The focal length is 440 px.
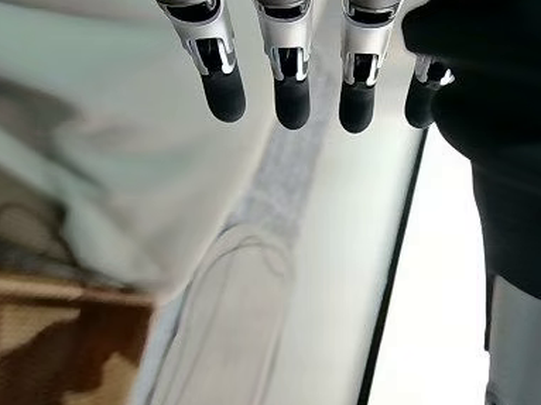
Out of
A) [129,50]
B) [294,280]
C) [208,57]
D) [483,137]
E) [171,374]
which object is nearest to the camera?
[483,137]

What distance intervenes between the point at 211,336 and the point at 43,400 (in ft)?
1.45

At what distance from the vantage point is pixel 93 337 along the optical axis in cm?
57.8

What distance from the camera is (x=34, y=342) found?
0.54 meters

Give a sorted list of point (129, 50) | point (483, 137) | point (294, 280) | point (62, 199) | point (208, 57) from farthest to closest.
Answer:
1. point (294, 280)
2. point (62, 199)
3. point (129, 50)
4. point (208, 57)
5. point (483, 137)

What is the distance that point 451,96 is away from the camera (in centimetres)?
6.4

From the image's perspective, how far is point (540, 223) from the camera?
5.6 cm

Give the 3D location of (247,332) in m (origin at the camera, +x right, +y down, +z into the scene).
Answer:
(-0.054, 0.319, 1.086)

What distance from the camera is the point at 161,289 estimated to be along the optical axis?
0.54 meters

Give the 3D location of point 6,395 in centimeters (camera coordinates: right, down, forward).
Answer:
(-28.9, 21.5, 51.6)

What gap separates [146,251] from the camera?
46.8 centimetres

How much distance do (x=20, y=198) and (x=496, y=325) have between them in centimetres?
40.3

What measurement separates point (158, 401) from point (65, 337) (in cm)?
36.3

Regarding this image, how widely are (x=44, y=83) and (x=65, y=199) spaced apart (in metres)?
0.15

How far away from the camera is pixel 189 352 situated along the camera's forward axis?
92.0 cm

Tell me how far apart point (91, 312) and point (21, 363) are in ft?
0.29

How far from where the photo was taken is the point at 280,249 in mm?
1165

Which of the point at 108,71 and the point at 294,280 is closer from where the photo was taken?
the point at 108,71

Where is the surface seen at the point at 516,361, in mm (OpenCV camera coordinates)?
(40, 26, 68)

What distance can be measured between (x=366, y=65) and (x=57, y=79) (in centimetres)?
22.0

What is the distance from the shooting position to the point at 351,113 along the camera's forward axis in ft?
0.53

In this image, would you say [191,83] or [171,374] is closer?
[191,83]

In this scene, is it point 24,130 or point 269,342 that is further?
point 269,342
